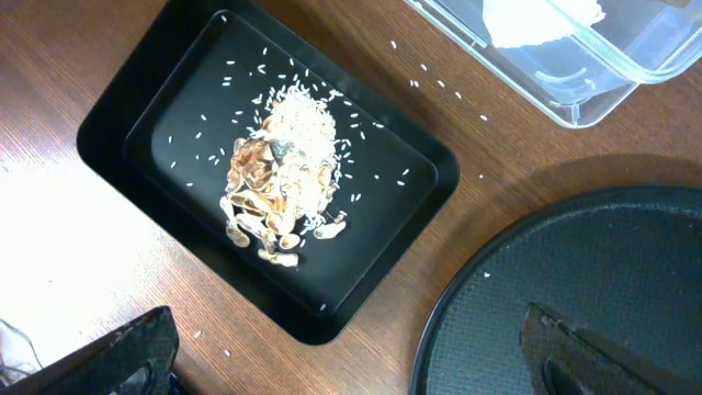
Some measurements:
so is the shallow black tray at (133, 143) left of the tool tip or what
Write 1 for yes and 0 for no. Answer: 1
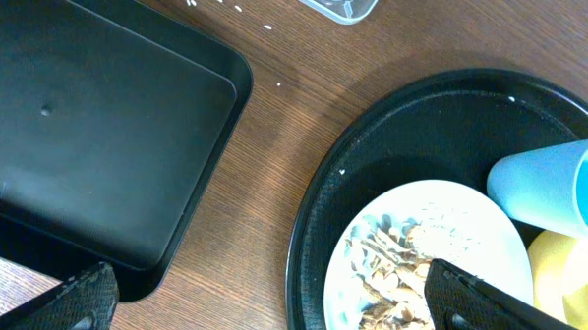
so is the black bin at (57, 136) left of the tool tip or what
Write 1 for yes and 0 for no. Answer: 1
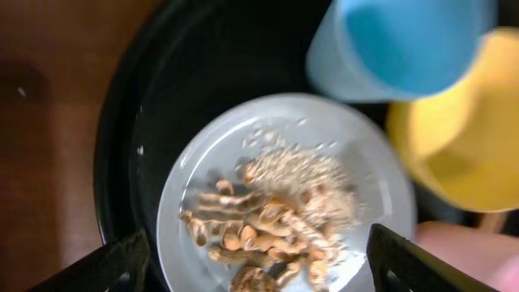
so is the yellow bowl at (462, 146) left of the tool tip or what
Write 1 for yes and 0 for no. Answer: 0
